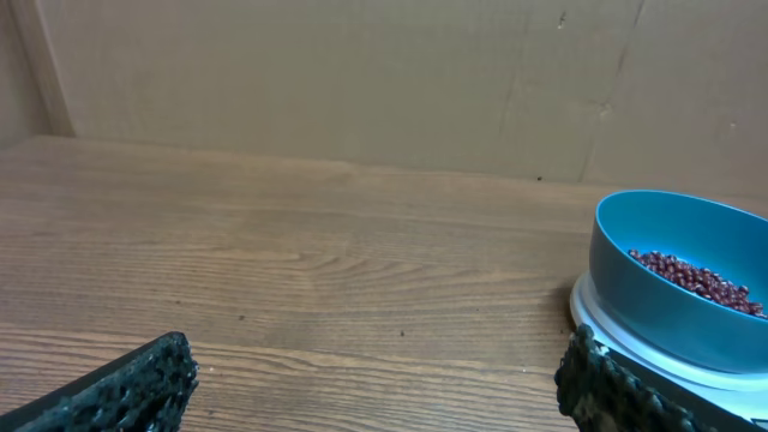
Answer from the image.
From the wrist cam's viewpoint, getting the tool on the scale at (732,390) means going down.
Straight-line range from the fingertips to the bowl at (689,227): 15 inches.
The camera is separated from the scale by 10 inches.
The horizontal offset in the image from the tool tip to the scale is 9 inches to the right.
